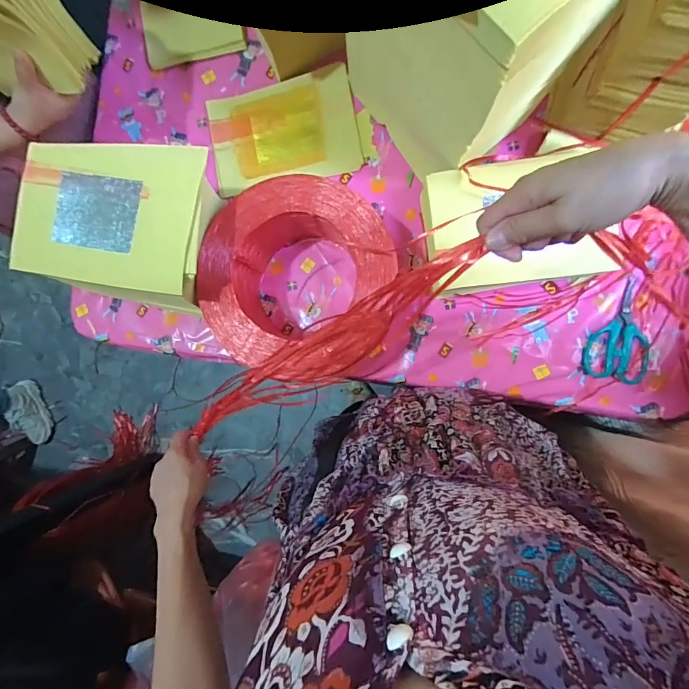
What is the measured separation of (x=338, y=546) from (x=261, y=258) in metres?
0.45

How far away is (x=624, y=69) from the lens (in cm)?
45.3

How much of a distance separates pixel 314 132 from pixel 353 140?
65 millimetres

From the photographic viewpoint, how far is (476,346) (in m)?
0.60

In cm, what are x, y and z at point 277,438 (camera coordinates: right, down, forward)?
(-23.3, 33.0, 139.3)

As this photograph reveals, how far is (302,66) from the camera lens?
628 millimetres

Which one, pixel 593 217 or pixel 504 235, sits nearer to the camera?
pixel 593 217

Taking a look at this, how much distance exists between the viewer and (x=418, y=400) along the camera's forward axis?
498mm

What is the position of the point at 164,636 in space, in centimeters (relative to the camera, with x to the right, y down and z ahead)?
(-17.7, 28.7, 39.2)

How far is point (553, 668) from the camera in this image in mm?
153

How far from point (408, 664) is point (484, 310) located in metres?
0.51

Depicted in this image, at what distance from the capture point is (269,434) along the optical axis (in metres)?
1.39

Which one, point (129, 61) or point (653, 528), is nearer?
point (653, 528)

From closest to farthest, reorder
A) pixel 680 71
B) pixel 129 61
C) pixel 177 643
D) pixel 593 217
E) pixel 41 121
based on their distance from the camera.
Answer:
pixel 593 217
pixel 177 643
pixel 680 71
pixel 41 121
pixel 129 61

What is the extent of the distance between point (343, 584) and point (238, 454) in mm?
1287

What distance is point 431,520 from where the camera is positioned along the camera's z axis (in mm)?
250

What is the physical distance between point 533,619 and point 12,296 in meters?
1.87

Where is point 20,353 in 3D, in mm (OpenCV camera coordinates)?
(-1209, 32, 1488)

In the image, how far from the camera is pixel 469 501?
0.25 m

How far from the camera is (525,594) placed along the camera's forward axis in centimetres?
17.6

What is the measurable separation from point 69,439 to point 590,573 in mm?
1774

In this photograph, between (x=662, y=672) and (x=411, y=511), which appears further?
(x=411, y=511)

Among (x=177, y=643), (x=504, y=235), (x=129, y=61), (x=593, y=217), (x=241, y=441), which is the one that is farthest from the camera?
(x=241, y=441)
